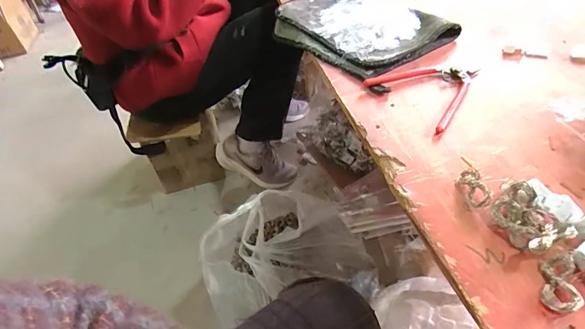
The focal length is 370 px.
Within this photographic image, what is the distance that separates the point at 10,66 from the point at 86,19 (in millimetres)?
1817

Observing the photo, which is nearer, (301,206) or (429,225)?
(429,225)

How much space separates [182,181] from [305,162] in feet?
1.265

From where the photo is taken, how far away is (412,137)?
40.9 centimetres

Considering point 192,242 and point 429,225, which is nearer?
point 429,225

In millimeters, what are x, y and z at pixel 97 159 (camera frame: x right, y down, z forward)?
(-846, -24, 1586)

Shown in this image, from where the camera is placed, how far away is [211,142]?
103.1 centimetres

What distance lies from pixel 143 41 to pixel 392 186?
57.3cm

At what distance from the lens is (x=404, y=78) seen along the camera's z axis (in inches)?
19.51

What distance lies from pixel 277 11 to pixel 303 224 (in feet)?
1.358

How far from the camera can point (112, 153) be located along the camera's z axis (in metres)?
1.531

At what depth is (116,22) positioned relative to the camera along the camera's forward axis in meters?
0.670

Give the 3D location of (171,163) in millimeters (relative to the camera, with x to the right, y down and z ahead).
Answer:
(-348, -3, 1051)

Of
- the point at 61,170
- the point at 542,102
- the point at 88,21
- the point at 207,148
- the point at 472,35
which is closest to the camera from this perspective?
the point at 542,102

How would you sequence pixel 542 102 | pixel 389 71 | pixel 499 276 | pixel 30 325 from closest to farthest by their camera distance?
pixel 30 325, pixel 499 276, pixel 542 102, pixel 389 71

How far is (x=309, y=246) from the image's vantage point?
798 mm

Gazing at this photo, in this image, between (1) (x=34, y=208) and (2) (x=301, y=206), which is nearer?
(2) (x=301, y=206)

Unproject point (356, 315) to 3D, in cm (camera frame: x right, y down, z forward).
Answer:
(6.1, 14.4, 34.9)

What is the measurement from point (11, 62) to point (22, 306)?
2.399 metres

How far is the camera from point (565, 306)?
26.0cm

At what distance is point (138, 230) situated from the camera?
111.3 centimetres

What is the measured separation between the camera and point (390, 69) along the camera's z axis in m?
0.504

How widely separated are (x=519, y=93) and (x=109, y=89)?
2.688 ft
